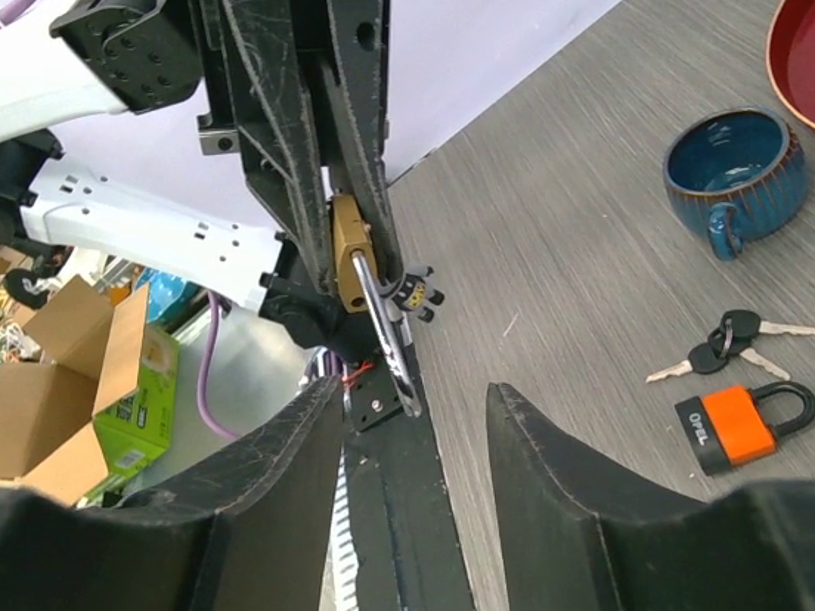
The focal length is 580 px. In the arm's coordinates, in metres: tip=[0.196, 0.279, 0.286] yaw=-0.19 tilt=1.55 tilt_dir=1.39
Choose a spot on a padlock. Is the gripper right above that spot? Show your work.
Padlock: at (727, 430)
Where the gripper would land: (698, 602)
Gap right in the image ≈ 0.046 m
Gap up in the image ≈ 0.082 m
Image right, in the arm's axes = (cos(yaw), sin(yaw)) = (cos(-0.19), sin(-0.19)) = (0.982, -0.189)
Image up, in the arm's axes = (-sin(yaw), cos(yaw)) = (0.189, 0.982)
Move = gap right * image right + gap up * image up = 0.046 * (0.982, -0.189) + 0.082 * (0.189, 0.982) = (0.061, 0.072) m
Target = tip + move = (0.196, 0.279) + (0.061, 0.072) = (0.257, 0.351) m
Distance to move = sqrt(0.061^2 + 0.072^2) = 0.094 m
Lined up (within 0.02 m)? 0.094 >= 0.02, so no
